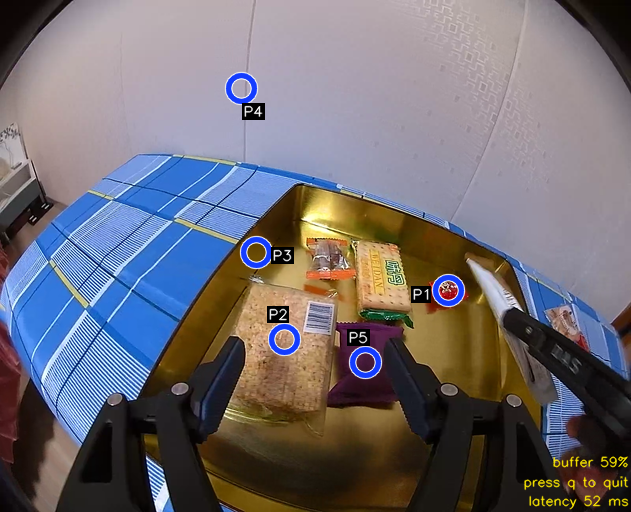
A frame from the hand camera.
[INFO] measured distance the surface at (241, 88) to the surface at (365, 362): 17 inches.
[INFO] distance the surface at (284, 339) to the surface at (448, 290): 7 inches.
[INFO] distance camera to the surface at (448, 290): 9 inches.
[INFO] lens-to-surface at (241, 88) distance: 12 inches.
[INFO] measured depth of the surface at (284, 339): 6 inches.
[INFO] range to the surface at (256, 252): 8 inches.
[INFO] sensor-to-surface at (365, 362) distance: 6 inches.
